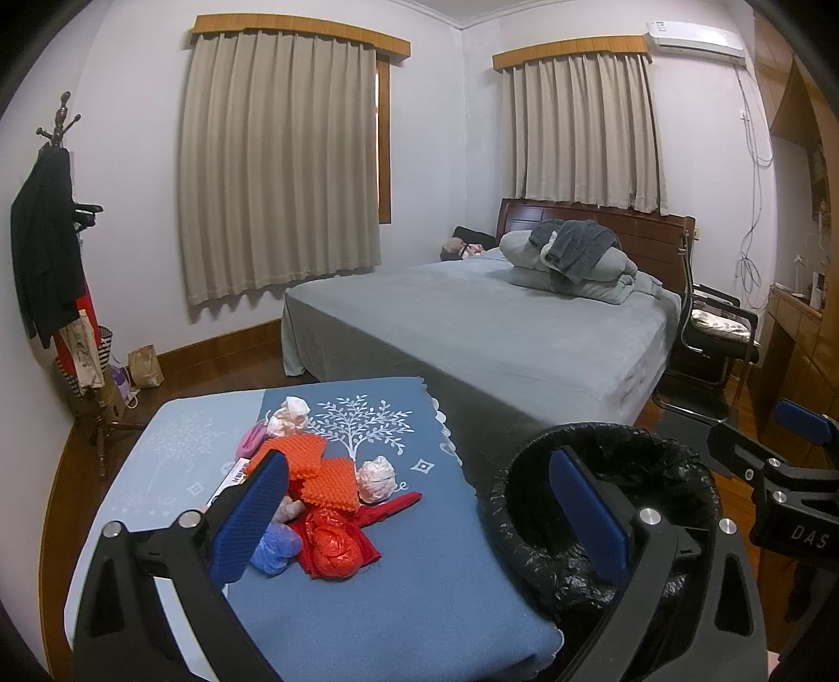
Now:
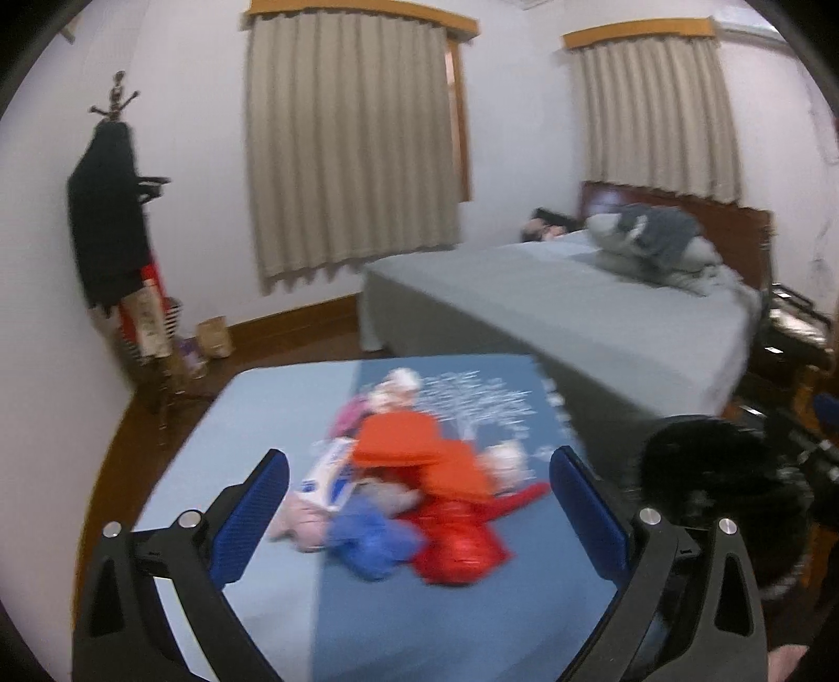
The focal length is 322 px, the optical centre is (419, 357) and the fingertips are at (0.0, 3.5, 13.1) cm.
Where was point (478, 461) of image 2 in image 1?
[358, 475]
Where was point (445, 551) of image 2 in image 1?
[320, 550]
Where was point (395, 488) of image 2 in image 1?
[285, 499]
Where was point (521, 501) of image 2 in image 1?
[392, 509]
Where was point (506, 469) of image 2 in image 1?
[377, 481]
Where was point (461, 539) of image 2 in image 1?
[332, 540]
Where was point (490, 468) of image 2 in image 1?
[366, 480]
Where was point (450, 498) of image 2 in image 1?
[322, 506]
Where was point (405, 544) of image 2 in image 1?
[288, 544]
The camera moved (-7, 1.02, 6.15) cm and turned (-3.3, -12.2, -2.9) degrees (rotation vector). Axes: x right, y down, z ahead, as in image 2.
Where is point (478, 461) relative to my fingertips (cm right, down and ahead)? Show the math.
Same point in image 1: (358, 475)
Lens distortion: too large to triangulate
Estimated depth ≈ 33.2 cm
Right of the camera ≈ 6.4 cm
Down from the camera ≈ 11.2 cm
From the fingertips = (right, down, depth) - fingertips = (6.4, 11.2, 33.2) - (0.0, 3.5, 13.1) = (6.4, 7.7, 20.1) cm
Would closing now pinch that exact spot? no
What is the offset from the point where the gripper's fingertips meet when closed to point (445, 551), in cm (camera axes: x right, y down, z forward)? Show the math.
Same point in image 1: (320, 550)
Lens distortion: too large to triangulate
Estimated depth ≈ 23.0 cm
Right of the camera ≈ 2.1 cm
Down from the camera ≈ 15.9 cm
From the fingertips = (right, down, depth) - fingertips = (2.1, 15.9, 23.0) - (0.0, 3.5, 13.1) = (2.1, 12.4, 9.9) cm
Would closing now pinch that exact spot? no
